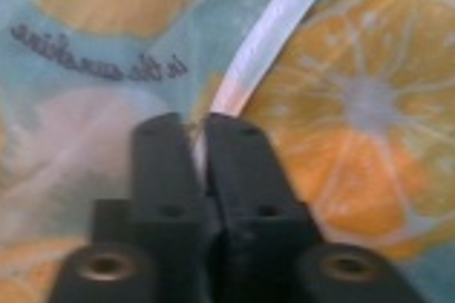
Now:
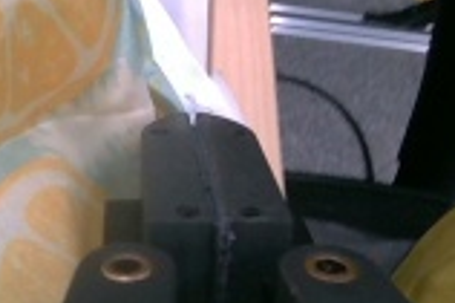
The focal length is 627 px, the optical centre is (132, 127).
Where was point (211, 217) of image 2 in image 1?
on the gripper
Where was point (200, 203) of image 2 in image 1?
on the gripper
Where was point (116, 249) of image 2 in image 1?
on the gripper
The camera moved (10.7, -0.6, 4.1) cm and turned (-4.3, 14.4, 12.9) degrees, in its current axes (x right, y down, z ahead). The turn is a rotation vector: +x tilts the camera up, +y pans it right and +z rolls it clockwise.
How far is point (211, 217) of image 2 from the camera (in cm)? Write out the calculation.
Match in image 1: it moves with the camera, so can't triangulate
Depth ≈ 8.2 cm
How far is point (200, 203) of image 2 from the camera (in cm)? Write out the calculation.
Match in image 1: it moves with the camera, so can't triangulate
Depth ≈ 8.5 cm
